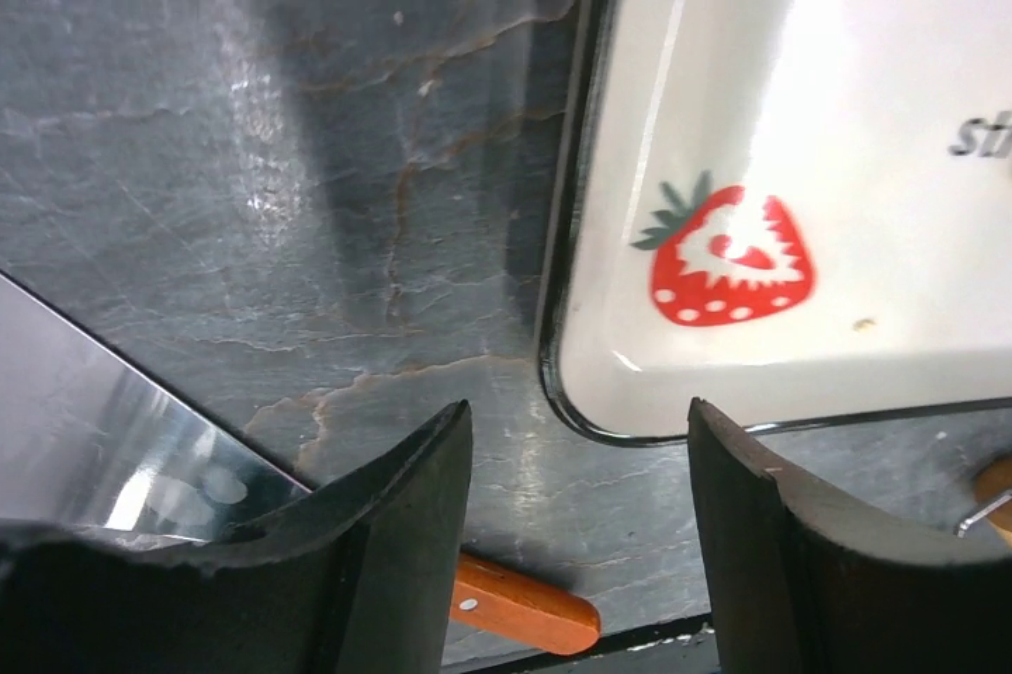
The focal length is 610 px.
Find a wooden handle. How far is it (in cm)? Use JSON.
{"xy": [502, 603], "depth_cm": 23.2}
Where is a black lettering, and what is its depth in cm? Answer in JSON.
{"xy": [974, 125], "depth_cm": 17.8}
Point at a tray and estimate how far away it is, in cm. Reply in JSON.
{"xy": [817, 270], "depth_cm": 19.4}
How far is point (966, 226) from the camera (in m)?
0.202
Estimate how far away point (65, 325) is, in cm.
14.0
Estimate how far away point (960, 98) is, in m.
0.171
